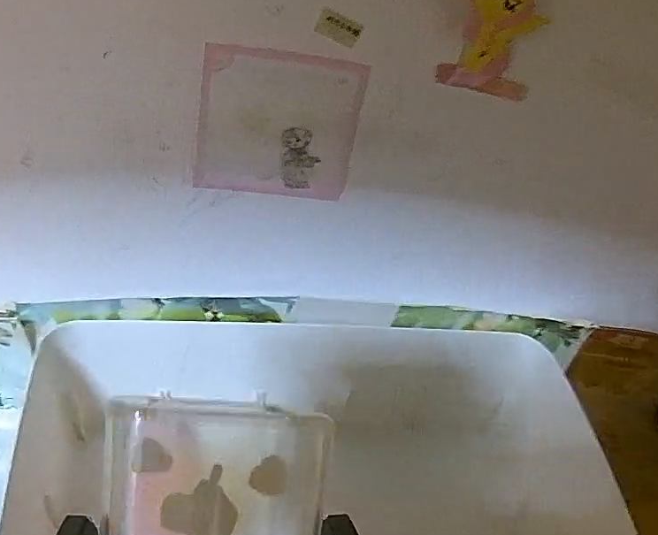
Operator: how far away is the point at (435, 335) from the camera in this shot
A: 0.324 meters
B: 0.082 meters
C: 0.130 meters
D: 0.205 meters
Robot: A
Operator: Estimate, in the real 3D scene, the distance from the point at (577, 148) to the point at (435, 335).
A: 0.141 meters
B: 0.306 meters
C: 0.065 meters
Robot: A
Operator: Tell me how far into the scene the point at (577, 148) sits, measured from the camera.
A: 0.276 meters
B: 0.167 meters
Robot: A
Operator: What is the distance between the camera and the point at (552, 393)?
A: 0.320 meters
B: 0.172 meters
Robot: A
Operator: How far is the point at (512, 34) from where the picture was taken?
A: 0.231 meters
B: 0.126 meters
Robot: A
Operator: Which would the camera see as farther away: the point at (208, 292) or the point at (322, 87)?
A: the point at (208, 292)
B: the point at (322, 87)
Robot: A
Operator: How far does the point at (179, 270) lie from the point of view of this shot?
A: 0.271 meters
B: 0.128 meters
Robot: A
